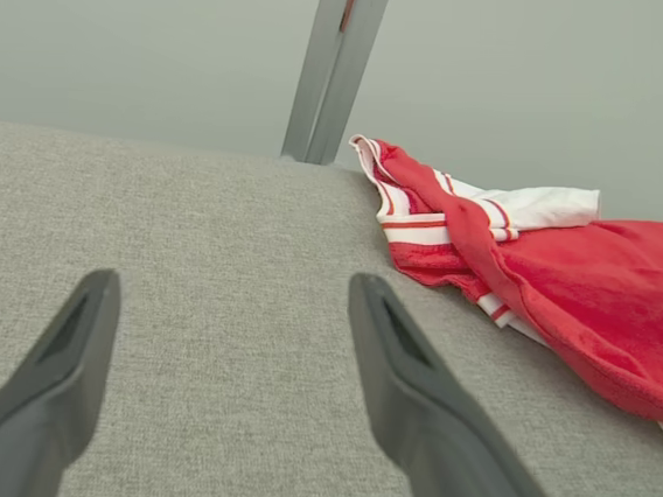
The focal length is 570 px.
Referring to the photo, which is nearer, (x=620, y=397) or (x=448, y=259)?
(x=620, y=397)

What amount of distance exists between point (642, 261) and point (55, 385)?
1.012 feet

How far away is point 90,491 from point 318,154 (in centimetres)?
63.9

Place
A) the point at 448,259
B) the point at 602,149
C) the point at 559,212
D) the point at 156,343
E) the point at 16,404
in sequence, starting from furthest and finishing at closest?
the point at 602,149, the point at 559,212, the point at 448,259, the point at 156,343, the point at 16,404

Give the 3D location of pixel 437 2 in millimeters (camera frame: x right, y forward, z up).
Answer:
(118, 699, 285)

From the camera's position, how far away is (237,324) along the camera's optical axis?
9.99 inches

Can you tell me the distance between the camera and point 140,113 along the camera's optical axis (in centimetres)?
68.6

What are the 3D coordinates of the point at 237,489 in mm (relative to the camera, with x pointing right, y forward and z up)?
(-32, 189, -82)

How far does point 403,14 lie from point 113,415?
625mm

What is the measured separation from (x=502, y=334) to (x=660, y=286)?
0.071m

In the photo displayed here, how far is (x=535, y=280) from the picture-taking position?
306 millimetres

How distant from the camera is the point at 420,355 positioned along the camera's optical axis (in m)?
0.090

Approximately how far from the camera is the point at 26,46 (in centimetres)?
61.0

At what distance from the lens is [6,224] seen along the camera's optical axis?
0.864ft

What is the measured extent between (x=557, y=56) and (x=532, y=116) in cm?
7.8

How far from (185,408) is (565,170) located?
0.778m

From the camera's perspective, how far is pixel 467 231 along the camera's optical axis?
1.067 feet

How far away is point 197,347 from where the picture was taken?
0.234 metres

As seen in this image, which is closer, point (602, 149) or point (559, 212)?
point (559, 212)

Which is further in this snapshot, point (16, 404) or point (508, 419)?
point (508, 419)

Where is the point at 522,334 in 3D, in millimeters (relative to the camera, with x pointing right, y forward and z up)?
(94, 311, -43)

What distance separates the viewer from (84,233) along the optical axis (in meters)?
0.275

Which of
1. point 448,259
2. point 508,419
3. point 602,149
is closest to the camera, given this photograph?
point 508,419
